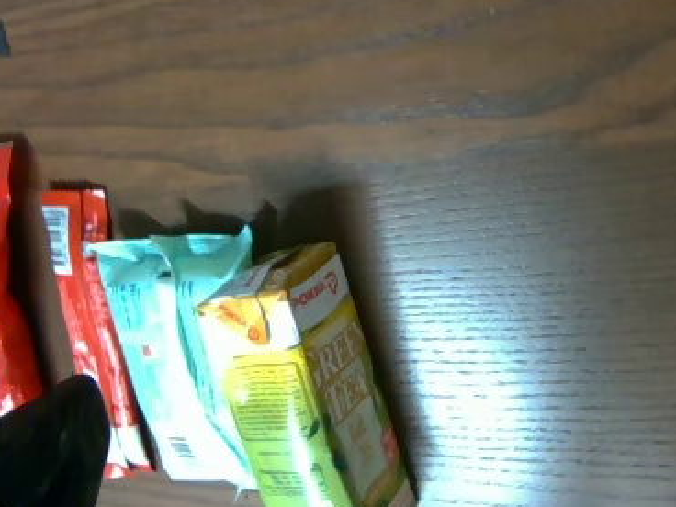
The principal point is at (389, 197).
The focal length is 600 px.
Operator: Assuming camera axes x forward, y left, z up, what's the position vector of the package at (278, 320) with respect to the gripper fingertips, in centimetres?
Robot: (11.3, 3.9, -0.8)
